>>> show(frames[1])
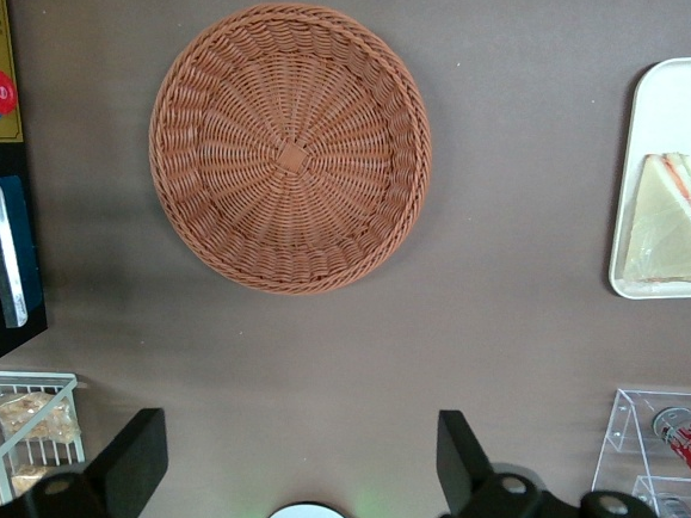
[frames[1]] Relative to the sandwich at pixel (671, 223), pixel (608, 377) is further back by 11.5 centimeters.
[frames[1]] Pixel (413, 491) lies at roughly 66.5 centimeters from the camera.
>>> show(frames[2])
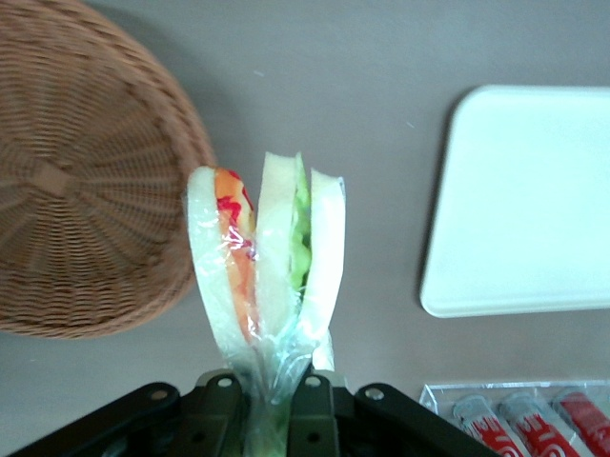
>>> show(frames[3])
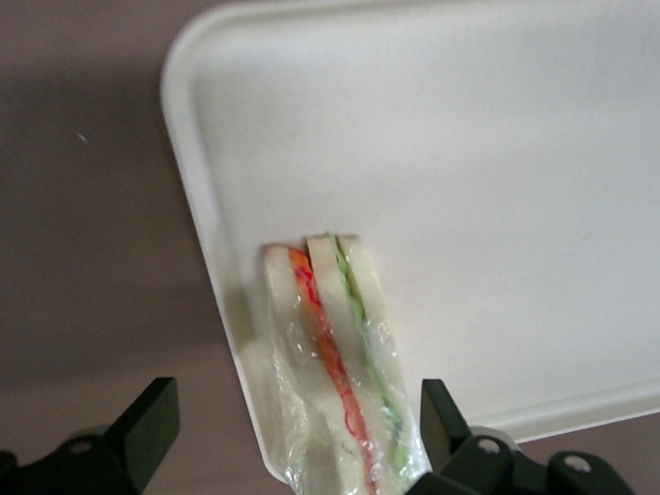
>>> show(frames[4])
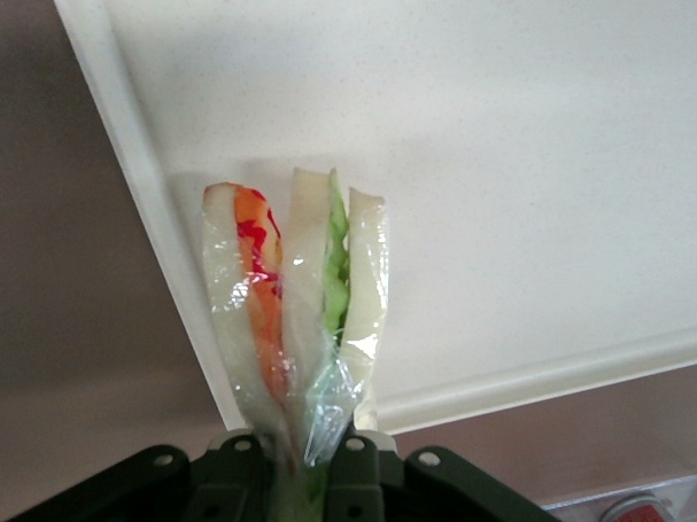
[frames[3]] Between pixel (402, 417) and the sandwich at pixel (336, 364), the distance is 3.5 centimeters.
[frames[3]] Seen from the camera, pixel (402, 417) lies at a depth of 17.1 centimeters.
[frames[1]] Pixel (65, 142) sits 53.2 centimeters from the camera.
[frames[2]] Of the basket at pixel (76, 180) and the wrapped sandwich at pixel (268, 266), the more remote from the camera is the basket.
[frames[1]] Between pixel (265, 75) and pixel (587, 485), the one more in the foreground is pixel (265, 75).
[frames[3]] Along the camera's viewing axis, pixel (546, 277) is 22.8 centimeters out.
